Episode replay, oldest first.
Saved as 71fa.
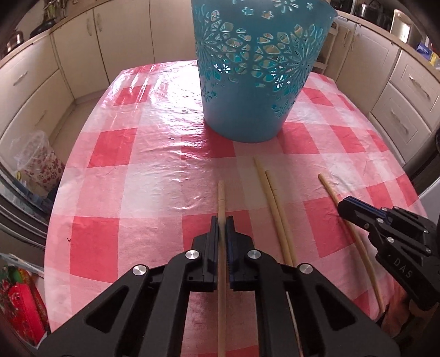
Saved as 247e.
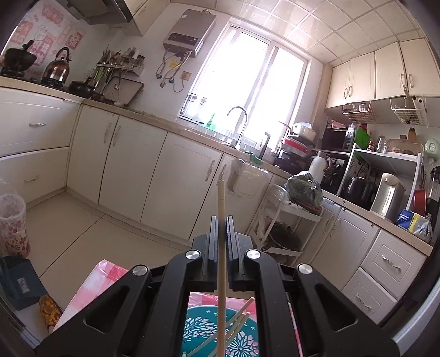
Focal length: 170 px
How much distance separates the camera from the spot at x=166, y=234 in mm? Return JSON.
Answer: {"answer_mm": 1141}
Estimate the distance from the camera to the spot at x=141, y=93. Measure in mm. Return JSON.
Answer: {"answer_mm": 1363}
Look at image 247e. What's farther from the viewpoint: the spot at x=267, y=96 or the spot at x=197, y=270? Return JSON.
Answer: {"answer": "spot at x=267, y=96"}
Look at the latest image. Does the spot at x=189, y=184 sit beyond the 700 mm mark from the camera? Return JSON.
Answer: {"answer": true}
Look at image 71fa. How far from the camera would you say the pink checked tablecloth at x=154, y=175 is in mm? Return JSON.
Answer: {"answer_mm": 150}
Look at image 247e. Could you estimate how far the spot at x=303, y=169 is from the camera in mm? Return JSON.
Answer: {"answer_mm": 1441}
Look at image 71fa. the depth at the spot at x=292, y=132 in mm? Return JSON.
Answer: {"answer_mm": 198}
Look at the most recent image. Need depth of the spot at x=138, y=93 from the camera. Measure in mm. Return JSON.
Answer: {"answer_mm": 1348}
